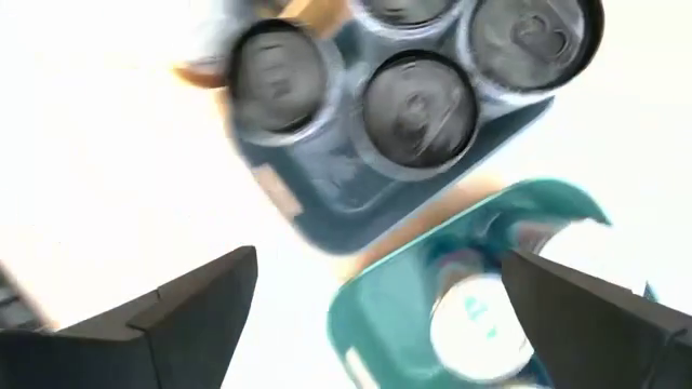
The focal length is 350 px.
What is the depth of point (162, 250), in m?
0.34
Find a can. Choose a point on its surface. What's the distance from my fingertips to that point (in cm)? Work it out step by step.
Where the fingertips would meet: pixel (381, 256), depth ≈ 10.9 cm
Can: pixel (284, 71), depth ≈ 15.2 cm
Forward = object depth − fingertip depth = 15.2 − 10.9 = 4.3 cm
Right of the fingertips ≈ -3.8 cm
Down from the fingertips ≈ -7.3 cm
Straight-line distance = √(forward² + right² + down²) = √(4.3² + (-3.8)² + (-7.3)²) = 9.3 cm
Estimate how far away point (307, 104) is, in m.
0.15
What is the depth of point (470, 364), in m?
0.18
